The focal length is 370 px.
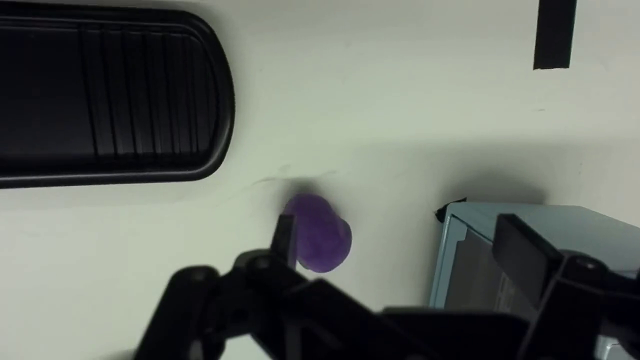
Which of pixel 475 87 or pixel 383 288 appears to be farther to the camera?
pixel 383 288

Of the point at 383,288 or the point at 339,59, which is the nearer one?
the point at 339,59

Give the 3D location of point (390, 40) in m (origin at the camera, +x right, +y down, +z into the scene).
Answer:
(0.072, -0.149, 0.387)

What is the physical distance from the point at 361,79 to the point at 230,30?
0.14m

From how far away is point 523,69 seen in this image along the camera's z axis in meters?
0.43

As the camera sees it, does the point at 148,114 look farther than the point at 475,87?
No

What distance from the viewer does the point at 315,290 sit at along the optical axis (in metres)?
0.10

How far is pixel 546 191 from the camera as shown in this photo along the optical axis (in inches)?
18.97

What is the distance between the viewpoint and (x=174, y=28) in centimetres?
33.3

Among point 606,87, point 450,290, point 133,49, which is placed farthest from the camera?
point 606,87

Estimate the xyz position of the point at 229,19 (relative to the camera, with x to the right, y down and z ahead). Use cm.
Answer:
(-8.8, -15.4, 34.9)

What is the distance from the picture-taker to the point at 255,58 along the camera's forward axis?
36.3cm

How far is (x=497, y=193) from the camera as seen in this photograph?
46.5 centimetres

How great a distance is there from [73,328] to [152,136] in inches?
9.04

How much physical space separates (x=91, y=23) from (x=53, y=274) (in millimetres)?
251

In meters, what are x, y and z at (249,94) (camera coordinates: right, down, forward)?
(-0.074, -0.088, 0.371)

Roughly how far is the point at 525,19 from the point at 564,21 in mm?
53

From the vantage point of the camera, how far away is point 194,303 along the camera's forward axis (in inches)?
3.80

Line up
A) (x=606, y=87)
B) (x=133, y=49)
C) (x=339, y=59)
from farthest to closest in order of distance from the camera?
(x=606, y=87), (x=339, y=59), (x=133, y=49)

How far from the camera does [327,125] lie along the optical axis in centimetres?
39.6

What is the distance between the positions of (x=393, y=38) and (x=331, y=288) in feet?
1.15

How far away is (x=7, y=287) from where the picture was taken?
37.0cm

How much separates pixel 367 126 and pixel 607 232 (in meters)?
0.26
